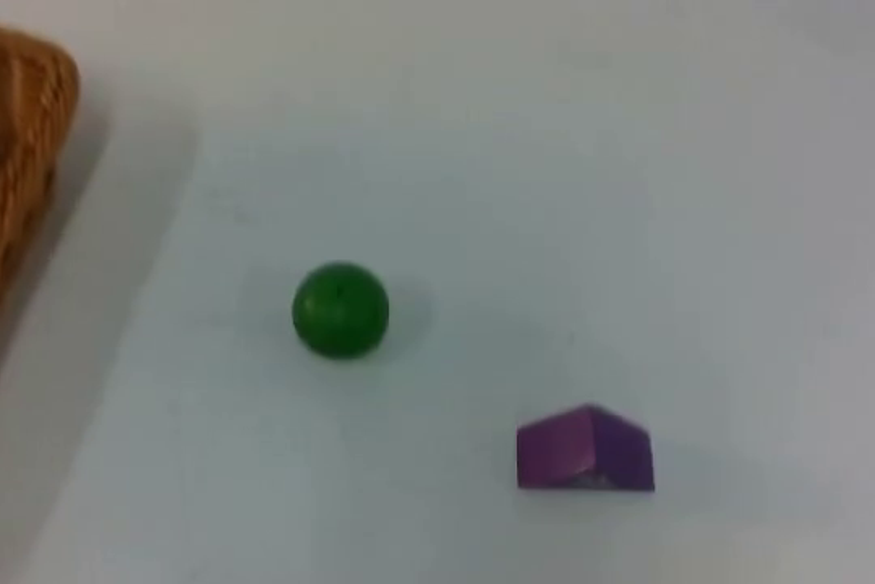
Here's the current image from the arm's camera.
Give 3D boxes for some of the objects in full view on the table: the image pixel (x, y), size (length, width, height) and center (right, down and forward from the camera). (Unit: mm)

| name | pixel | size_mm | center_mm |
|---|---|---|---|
| purple triangular block | [584, 446] | [57, 32, 35] | [65, 70, 422] |
| green ball | [339, 310] | [42, 34, 39] | [-44, 14, 453] |

